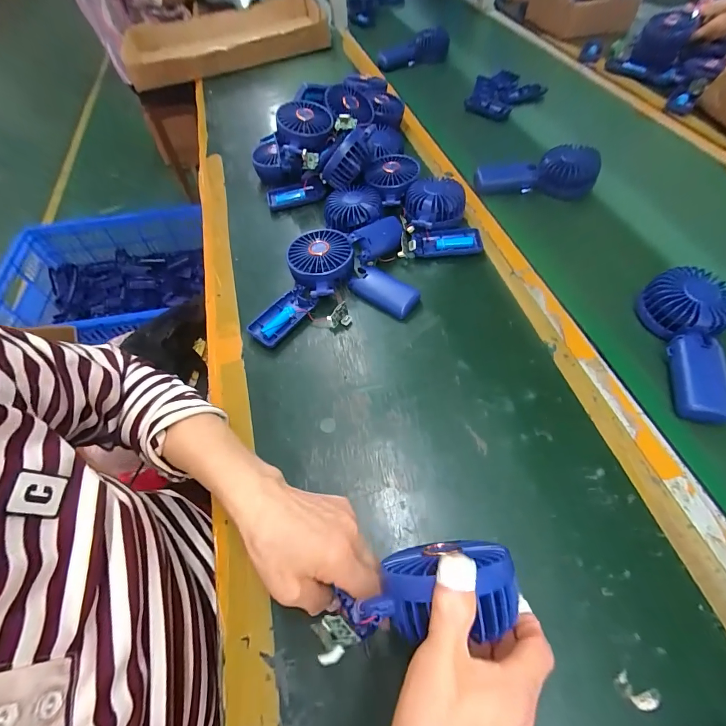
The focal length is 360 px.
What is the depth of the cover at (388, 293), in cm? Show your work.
Edge pixels: (352, 277), (414, 310)
Real size ≈ 9.0 cm
Size in pixels = √((414 - 352)² + (310 - 277)²) = 70 px
Distance from the camera = focal length × real size / size in pixels = 360 × 9.0 / 70 = 46.3 cm
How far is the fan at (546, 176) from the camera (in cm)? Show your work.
Edge pixels: (475, 171), (600, 171)
Real size ≈ 19.8 cm
Size in pixels = 600 - 475 = 125 px
Distance from the camera = focal length × real size / size in pixels = 360 × 19.8 / 125 = 57.0 cm
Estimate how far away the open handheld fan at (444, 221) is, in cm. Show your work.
Edge pixels: (400, 243), (482, 243)
Real size ≈ 11.6 cm
Size in pixels = 482 - 400 = 82 px
Distance from the camera = focal length × real size / size in pixels = 360 × 11.6 / 82 = 50.9 cm
